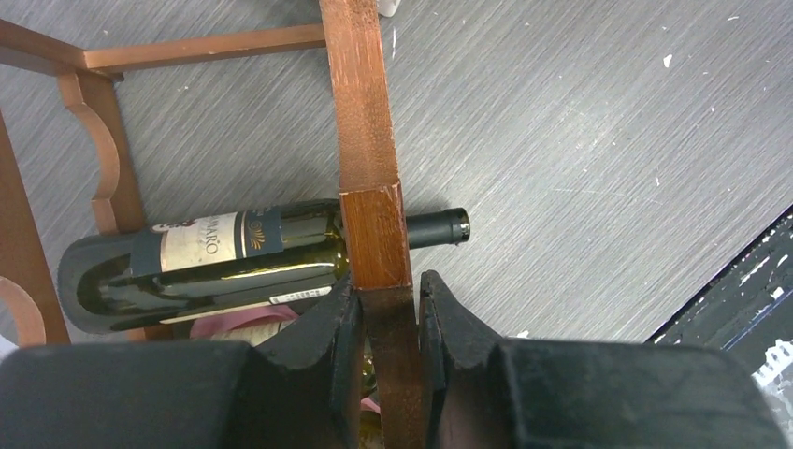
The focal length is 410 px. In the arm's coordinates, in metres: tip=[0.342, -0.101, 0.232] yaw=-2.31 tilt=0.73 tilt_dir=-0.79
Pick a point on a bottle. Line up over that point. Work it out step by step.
Bottle: at (172, 273)
Spot straight below the gripper: (389, 275)
Offset right in the picture: about -0.145 m
Offset up in the picture: about -0.031 m
Picture right, in the arm's axes = (cos(yaw), sin(yaw)) = (cos(-2.31), sin(-2.31)) = (-0.674, -0.739)
Picture up, in the arm's axes = (-sin(yaw), cos(yaw)) = (0.739, -0.674)
Move = offset right * picture right + offset up * picture up = -0.145 * (-0.674, -0.739) + (-0.031) * (0.739, -0.674) = (0.075, 0.128) m
New position = tip + move = (0.342, -0.101) + (0.075, 0.128) = (0.417, 0.027) m
Distance to move = sqrt(0.075^2 + 0.128^2) = 0.148 m
Lined up before moving (within 0.02 m)? 0.148 >= 0.02, so no
